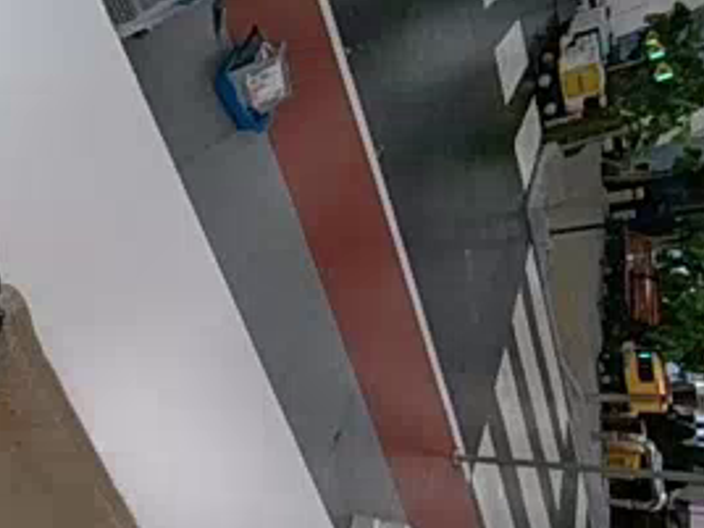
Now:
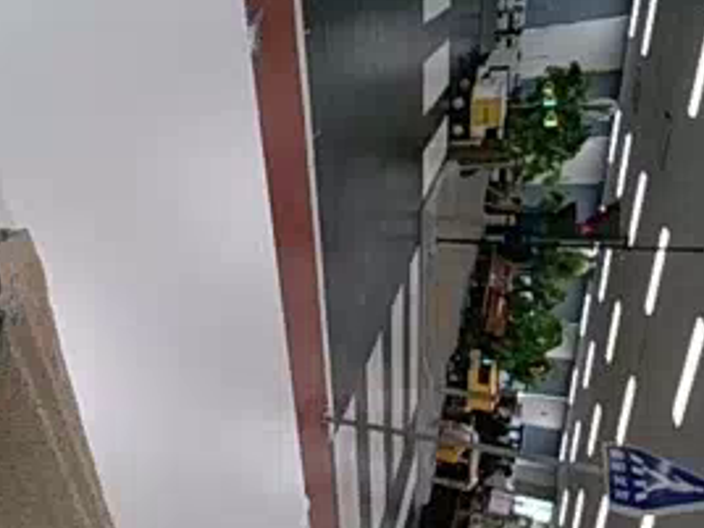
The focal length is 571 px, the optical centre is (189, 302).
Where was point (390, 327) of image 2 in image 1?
[515, 341]
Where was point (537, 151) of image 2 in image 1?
[654, 109]
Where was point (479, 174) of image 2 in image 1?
[587, 150]
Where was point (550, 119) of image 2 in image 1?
[662, 72]
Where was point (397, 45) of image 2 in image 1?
[459, 39]
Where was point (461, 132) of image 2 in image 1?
[554, 110]
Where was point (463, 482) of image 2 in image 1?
[649, 502]
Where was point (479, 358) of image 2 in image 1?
[634, 352]
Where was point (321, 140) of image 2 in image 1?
[388, 158]
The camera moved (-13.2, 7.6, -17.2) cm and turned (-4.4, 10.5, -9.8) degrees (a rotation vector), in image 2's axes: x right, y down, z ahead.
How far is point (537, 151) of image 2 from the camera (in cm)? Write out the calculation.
Match in image 1: (654, 109)
Lens distortion: small
Corrected for the turn = (654, 109) rotated by (4.4, -10.5, 9.8) degrees = (535, 152)
Parallax in x = 535 − 537 = -2 px, too small to triangulate
Depth ≈ 782.5 cm
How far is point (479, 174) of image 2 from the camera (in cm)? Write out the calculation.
Match in image 1: (587, 150)
Lens distortion: small
Corrected for the turn = (587, 150) rotated by (4.4, -10.5, 9.8) degrees = (474, 177)
Parallax in x = 474 − 479 = -5 px, too small to triangulate
Depth ≈ 960.4 cm
